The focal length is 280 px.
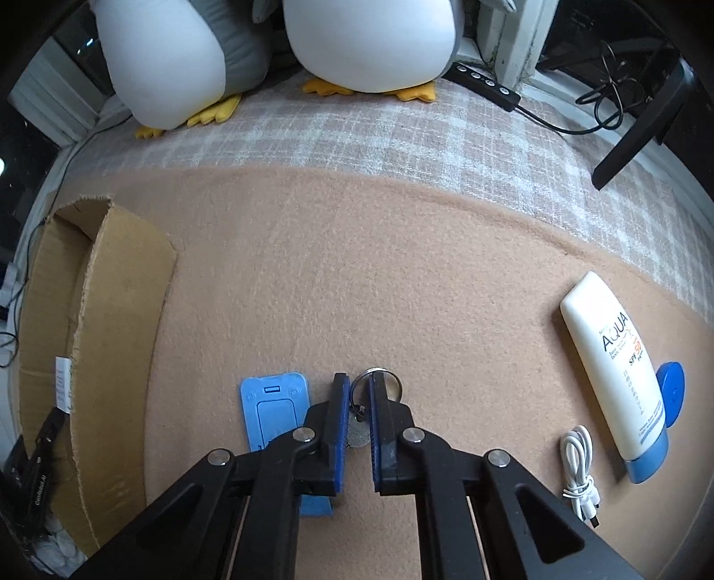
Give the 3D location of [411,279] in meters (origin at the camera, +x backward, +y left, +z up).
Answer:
(-0.136, -0.026, 0.015)

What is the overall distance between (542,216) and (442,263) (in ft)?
0.258

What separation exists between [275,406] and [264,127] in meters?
0.197

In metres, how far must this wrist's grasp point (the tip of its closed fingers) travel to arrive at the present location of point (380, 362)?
0.015

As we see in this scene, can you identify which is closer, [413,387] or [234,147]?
[413,387]

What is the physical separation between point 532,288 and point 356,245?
10.0 cm

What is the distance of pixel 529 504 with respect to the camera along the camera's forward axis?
0.160 ft

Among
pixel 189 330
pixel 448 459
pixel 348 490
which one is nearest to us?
pixel 448 459

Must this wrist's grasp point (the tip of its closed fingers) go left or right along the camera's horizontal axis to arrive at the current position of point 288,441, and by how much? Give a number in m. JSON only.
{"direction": "left", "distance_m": 0.022}

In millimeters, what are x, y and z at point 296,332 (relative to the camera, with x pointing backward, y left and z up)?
(-137, 31, -11)

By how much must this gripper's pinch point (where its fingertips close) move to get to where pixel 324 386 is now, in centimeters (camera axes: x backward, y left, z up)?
(-0.2, 1.8, -0.1)

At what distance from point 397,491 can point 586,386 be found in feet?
0.433

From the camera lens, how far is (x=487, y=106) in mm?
158

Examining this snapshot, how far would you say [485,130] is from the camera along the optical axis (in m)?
0.153

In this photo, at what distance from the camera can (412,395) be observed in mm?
126

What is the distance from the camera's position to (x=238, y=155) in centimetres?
16.7

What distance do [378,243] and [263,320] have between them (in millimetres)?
73

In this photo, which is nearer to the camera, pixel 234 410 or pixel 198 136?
pixel 234 410

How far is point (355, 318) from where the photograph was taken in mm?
135

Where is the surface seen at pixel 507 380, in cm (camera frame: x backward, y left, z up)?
(-12.2, -7.6, -3.6)

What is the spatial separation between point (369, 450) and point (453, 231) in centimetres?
12.1

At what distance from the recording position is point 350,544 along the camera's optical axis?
112 millimetres

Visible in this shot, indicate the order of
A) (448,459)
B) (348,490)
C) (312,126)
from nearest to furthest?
(448,459), (348,490), (312,126)

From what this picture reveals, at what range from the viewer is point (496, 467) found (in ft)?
0.198

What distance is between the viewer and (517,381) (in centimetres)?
12.2

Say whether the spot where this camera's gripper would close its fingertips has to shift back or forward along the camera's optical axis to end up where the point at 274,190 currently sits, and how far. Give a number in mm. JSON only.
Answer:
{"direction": "forward", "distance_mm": 25}

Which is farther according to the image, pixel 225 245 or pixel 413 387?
pixel 225 245
